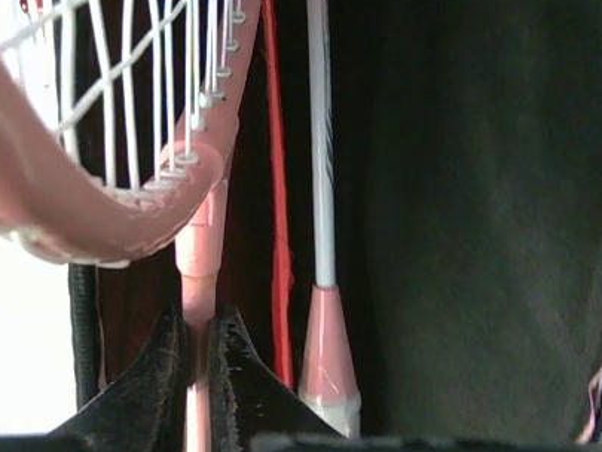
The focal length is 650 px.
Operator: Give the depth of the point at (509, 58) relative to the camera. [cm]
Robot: 17.9
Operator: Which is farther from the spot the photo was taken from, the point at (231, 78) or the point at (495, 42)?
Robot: point at (495, 42)
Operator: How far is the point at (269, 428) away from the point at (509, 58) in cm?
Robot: 13.5
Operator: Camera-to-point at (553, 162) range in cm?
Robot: 17.9
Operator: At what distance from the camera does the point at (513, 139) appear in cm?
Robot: 18.6
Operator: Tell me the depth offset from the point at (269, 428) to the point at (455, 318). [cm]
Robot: 14.3
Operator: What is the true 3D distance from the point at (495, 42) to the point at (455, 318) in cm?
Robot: 8.9
